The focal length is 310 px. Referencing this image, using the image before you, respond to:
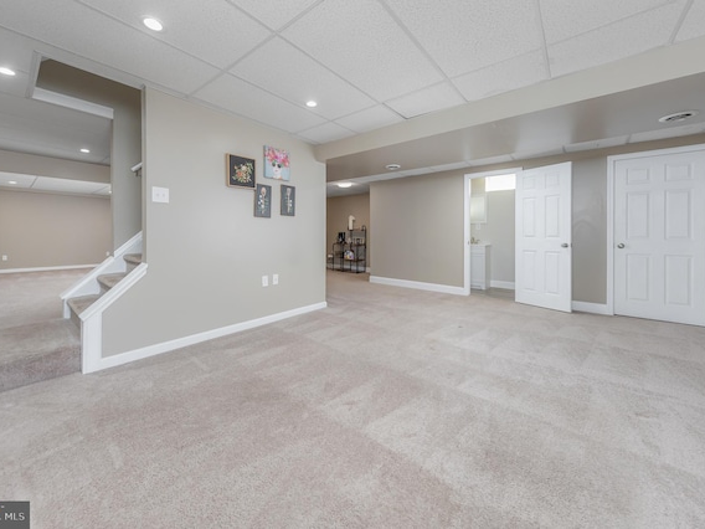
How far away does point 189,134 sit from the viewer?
297 cm

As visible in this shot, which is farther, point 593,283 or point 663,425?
point 593,283

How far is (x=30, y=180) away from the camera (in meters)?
6.14

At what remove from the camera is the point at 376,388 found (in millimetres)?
2257

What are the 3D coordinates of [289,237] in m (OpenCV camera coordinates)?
(-0.86, -0.36, 4.10)

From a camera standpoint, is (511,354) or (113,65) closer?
(113,65)

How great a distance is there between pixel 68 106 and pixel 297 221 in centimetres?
269

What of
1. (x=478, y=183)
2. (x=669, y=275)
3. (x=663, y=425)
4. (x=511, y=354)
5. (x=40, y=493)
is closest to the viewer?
(x=40, y=493)

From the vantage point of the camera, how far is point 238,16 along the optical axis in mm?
1828

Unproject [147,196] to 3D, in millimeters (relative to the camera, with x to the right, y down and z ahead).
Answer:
(-1857, -609, 2677)

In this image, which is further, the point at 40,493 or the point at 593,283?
the point at 593,283

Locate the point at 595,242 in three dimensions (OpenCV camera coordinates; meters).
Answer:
(3.55, -0.32, 4.62)

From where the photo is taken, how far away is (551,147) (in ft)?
13.3

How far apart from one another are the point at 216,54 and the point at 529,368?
3.49 meters

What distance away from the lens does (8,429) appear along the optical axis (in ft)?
5.48

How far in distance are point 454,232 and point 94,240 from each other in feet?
32.5

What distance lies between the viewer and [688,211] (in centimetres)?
396

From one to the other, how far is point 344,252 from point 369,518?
8319 millimetres

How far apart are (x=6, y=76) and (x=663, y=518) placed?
16.5 ft

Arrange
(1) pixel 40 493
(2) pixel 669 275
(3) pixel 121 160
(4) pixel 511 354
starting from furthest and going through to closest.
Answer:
(2) pixel 669 275, (3) pixel 121 160, (4) pixel 511 354, (1) pixel 40 493

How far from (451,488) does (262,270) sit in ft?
9.86

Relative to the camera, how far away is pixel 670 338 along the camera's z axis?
11.4 feet

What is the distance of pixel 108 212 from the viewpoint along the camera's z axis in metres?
8.84
